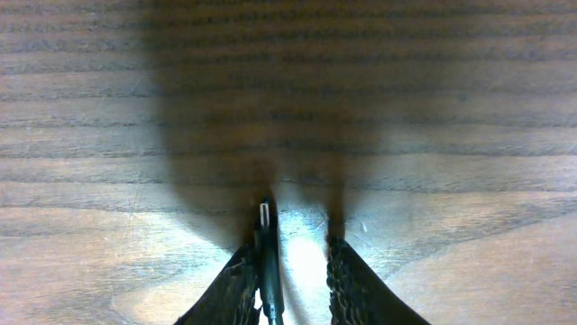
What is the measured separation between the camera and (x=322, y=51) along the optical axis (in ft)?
0.223

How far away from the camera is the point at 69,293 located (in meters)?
0.104

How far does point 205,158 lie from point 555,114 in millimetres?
93

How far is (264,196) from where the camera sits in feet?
0.283

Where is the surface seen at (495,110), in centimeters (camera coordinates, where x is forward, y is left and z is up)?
(7.5, -5.4, 1.3)

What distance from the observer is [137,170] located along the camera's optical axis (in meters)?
0.081

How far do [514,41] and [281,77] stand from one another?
55 mm

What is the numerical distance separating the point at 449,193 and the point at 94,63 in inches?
3.97

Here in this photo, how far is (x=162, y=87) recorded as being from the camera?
0.071 m

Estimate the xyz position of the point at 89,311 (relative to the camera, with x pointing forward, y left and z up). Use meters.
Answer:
(0.109, 0.074, -0.056)

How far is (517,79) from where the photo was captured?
7.1cm

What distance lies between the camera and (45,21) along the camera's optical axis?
63mm

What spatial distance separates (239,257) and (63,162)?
0.056 meters

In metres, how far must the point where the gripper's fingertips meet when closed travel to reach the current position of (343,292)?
0.020

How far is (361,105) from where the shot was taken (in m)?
0.074

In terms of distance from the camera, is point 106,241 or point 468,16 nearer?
point 468,16

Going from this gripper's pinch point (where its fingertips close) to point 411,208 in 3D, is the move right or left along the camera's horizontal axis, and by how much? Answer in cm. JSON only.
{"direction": "right", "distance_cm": 3.8}

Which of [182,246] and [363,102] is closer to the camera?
[363,102]

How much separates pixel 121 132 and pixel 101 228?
0.036 metres

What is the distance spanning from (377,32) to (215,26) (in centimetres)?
3.7

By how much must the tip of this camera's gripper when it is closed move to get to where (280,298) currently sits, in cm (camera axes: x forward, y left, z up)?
(0.8, 0.2, -1.3)

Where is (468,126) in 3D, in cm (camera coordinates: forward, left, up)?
(7.7, -4.8, 0.9)

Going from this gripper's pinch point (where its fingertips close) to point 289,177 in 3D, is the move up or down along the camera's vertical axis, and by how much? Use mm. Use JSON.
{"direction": "up", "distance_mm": 30}

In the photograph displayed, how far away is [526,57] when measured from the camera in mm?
69
